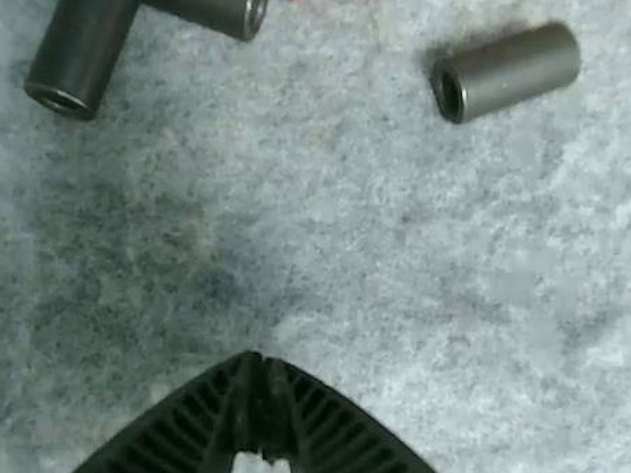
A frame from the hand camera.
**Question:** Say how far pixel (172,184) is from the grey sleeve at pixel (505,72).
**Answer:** Roughly 8.9 centimetres.

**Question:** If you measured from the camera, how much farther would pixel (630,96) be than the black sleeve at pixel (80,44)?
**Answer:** Roughly 2.3 centimetres.

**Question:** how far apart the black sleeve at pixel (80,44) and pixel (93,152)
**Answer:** Roughly 2.6 centimetres.

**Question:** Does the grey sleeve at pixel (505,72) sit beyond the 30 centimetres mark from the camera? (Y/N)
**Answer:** N.

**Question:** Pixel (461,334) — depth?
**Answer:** Roughly 15.7 centimetres.

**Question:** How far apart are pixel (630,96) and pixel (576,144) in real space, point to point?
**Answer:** Roughly 2.2 centimetres.

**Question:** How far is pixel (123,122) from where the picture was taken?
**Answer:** Roughly 16.3 centimetres.

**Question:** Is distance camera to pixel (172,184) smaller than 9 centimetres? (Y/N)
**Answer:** N.

